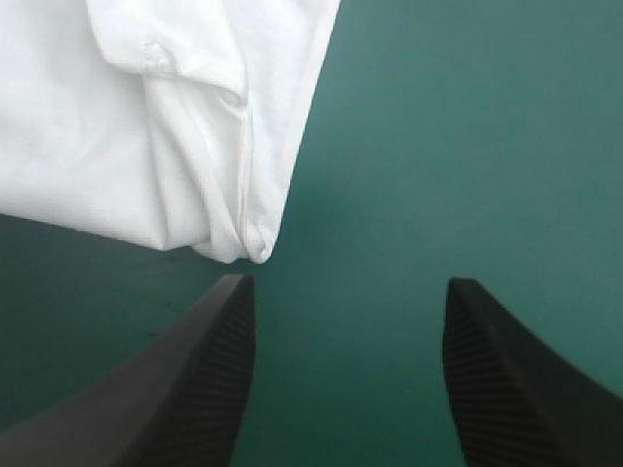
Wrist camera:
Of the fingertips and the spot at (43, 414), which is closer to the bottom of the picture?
The spot at (43, 414) is nearer the bottom of the picture than the fingertips.
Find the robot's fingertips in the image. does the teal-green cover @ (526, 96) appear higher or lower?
In the image, the teal-green cover @ (526, 96) appears higher than the robot's fingertips.
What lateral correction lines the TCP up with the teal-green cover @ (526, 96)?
Close to 3.5 inches right.
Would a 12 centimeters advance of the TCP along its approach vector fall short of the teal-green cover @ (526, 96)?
Yes
